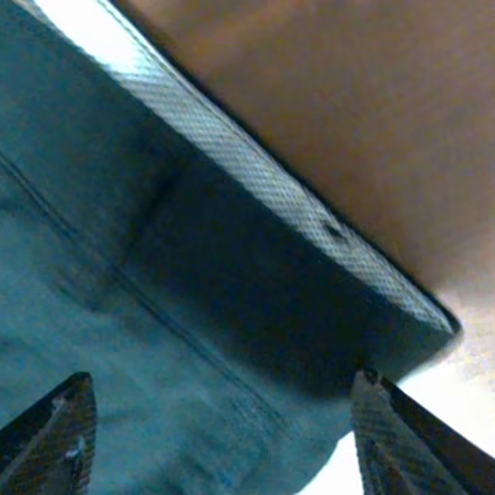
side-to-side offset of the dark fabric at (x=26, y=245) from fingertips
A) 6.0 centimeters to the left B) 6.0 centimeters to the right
A) 6.0 centimeters to the left
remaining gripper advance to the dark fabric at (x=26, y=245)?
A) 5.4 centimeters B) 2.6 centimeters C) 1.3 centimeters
A) 5.4 centimeters
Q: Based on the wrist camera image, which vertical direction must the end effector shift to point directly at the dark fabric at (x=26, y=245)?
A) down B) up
B) up
